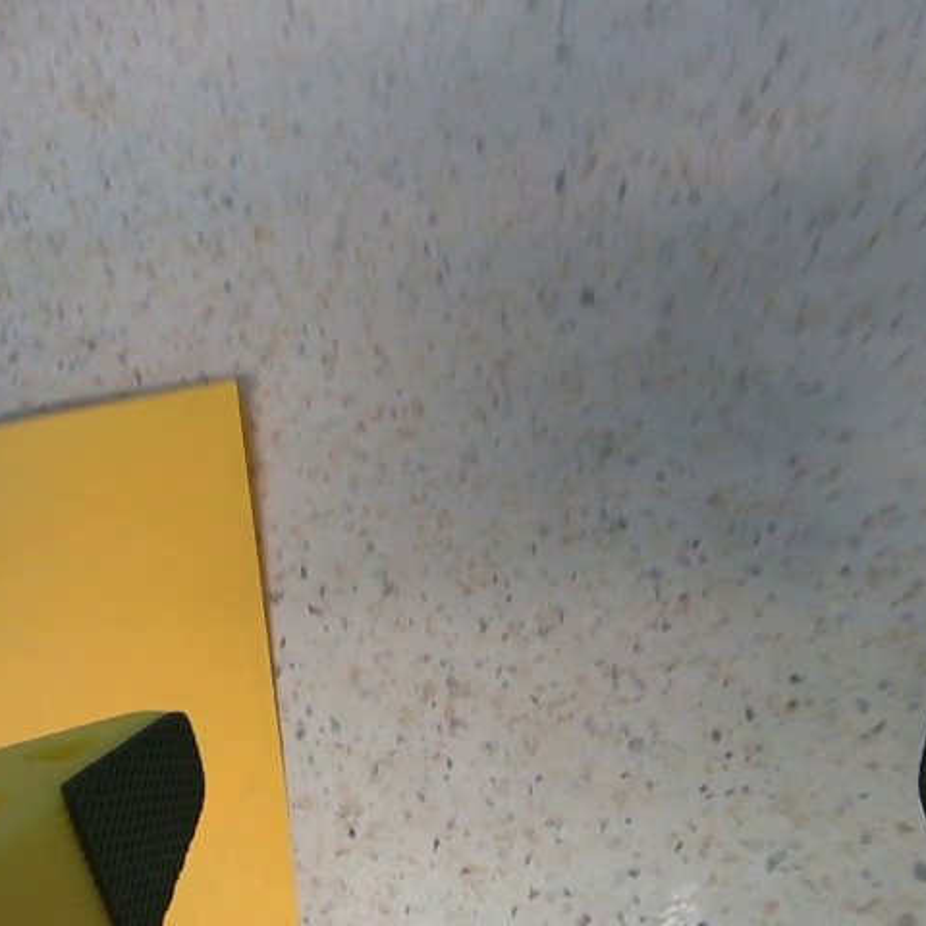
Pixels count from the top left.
Q: Estimate the camera's range to the paper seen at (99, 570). Answer in m. Round it.
A: ~0.21 m.
